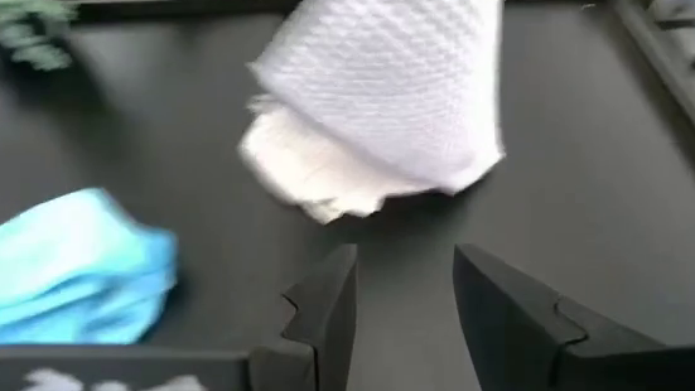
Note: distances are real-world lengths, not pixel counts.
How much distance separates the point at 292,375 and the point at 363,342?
0.835 feet

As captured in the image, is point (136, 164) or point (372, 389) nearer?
point (372, 389)

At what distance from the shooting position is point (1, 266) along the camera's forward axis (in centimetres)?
27.1

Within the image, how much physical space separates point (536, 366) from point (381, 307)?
24.4 centimetres

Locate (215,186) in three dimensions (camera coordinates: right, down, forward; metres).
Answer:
(-0.115, -0.008, 0.358)

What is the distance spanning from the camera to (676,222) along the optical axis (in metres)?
0.33

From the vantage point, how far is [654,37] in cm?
42.3

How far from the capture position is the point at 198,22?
475mm

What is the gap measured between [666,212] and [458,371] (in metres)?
0.23

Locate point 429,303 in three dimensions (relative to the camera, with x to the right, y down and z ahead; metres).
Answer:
(0.061, 0.080, 0.300)

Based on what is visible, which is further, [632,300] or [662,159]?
[662,159]

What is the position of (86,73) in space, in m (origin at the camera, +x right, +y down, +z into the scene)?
(-0.274, -0.128, 0.433)

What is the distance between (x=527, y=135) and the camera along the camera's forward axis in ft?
1.26

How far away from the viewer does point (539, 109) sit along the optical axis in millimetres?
401

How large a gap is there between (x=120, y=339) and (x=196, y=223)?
10.0 cm

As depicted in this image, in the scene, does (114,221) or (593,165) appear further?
(593,165)

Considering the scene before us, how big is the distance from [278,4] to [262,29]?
0.144ft

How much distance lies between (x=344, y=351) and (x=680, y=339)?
31.8cm

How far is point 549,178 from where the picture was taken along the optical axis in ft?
1.18

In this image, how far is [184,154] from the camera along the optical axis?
37.7 centimetres

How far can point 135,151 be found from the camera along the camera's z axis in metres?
0.38
